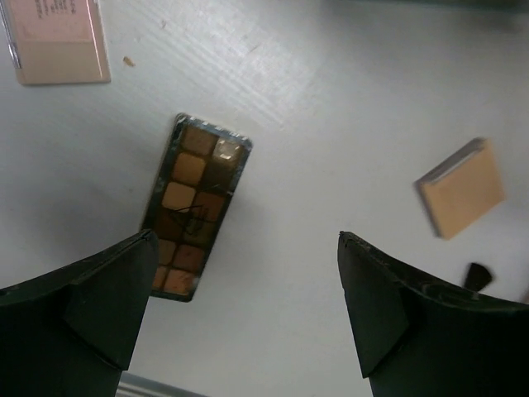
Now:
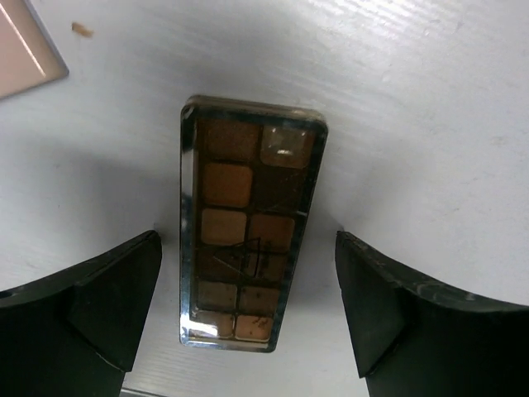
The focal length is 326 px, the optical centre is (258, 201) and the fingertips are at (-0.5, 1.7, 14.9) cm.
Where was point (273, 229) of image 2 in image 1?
[210, 202]
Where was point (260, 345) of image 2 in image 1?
[180, 296]
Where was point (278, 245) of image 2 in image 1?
[211, 214]
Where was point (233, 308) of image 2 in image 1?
[168, 262]
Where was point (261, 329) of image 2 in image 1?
[184, 284]
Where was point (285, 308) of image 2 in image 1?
[205, 266]
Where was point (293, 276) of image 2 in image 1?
[215, 240]
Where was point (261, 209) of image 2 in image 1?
[206, 188]
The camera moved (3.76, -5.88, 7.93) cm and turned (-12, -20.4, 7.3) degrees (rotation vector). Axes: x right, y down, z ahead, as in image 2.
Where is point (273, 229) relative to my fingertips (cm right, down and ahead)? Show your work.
Same point in image 1: (210, 202)
Lens distortion: small
With the camera's turn undone = (210, 202) rotated by (12, 20.4, -7.3) degrees = (324, 131)
Parallax in y = 131 - 229 = -98 px
Pixels from centre = 131 - 201 = -70 px
Depth = (focal length * move down - pixels from centre * move ahead) / parallax = (326 * (-5.88) - (-70) * 7.93) / (-98) = (-1916.88 - (-555.1)) / (-98) = -1361.78 / (-98) = 13.9 cm
Right of the camera = (x - centre x) * depth / focal length = (273 - 258) * 13.9 / 326 = 0.6 cm
Down from the camera = (y - centre y) * depth / focal length = (229 - 201) * 13.9 / 326 = 1.2 cm
From the fingertips = (right, down, depth) - fingertips = (0.6, 1.2, 13.9) - (-0.5, 1.7, 14.9) = (1.1, -0.5, -1.0) cm
Would closing now pinch that exact spot? maybe
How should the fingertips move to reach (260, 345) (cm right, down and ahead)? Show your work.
Same point in image 1: (180, 296)
Lens distortion: small
With the camera's turn undone = (180, 296) rotated by (12, 20.4, -7.3) degrees = (306, 225)
Parallax in y = 225 - 345 = -120 px
Pixels from centre = 225 - 201 = 24 px
Depth = (focal length * move down - pixels from centre * move ahead) / parallax = (326 * (-5.88) - 24 * 7.93) / (-120) = (-1916.88 - 190.32) / (-120) = -2107.2 / (-120) = 17.6 cm
Right of the camera = (x - centre x) * depth / focal length = (260 - 258) * 17.6 / 326 = 0.1 cm
Down from the camera = (y - centre y) * depth / focal length = (345 - 201) * 17.6 / 326 = 7.8 cm
From the fingertips = (right, down, depth) - fingertips = (0.1, 7.8, 17.6) - (-0.5, 1.7, 14.9) = (0.6, 6.1, 2.7) cm
Would closing now pinch that exact spot? no
